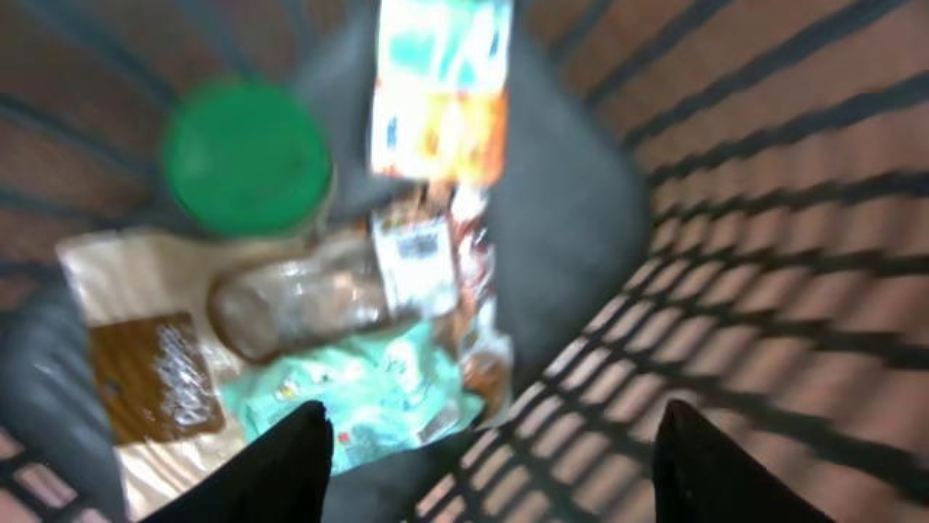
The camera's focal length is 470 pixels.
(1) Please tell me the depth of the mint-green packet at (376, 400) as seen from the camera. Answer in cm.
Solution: 24.3 cm.
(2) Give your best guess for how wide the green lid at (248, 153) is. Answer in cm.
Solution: 6.6 cm.
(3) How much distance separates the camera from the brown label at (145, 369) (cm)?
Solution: 24.8 cm.
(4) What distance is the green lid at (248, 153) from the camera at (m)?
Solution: 0.194 m.
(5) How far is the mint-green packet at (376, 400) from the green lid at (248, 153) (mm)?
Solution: 133 mm.
